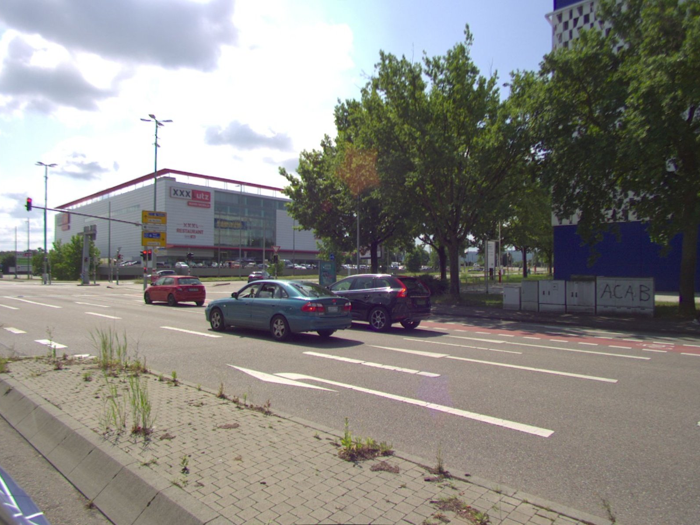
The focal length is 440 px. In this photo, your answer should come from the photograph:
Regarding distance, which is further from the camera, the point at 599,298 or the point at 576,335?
the point at 599,298

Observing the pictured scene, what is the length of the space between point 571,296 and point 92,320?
743 inches

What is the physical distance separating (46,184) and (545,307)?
57.7 metres

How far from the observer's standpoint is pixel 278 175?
109 feet

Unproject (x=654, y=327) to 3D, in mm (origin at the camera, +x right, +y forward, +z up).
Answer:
(10756, 15574, -2229)

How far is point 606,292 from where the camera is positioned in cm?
1855

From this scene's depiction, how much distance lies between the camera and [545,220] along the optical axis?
6187 cm

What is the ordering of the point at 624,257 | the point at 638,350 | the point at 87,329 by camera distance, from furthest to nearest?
1. the point at 624,257
2. the point at 87,329
3. the point at 638,350

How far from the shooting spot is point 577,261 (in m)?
32.7

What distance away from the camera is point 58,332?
35.7 ft

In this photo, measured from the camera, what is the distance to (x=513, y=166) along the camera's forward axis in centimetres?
2145

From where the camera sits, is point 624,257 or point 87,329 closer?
point 87,329

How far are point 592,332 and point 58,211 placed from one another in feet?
110

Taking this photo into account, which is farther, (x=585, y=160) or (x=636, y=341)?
(x=585, y=160)

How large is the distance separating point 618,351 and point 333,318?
6.65m

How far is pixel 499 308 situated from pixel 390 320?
11.4m

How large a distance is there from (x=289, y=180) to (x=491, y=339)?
2450 centimetres

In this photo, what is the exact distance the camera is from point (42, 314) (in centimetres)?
1581

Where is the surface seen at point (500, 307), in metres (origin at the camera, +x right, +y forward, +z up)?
(7.47, 21.80, -2.16)

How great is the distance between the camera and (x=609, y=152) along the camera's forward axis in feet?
53.6

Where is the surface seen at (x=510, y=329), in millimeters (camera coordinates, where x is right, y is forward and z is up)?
(5421, 14815, -2188)

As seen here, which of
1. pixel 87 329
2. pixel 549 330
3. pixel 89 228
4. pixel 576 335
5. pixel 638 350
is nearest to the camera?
pixel 638 350

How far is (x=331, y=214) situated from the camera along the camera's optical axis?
110 ft
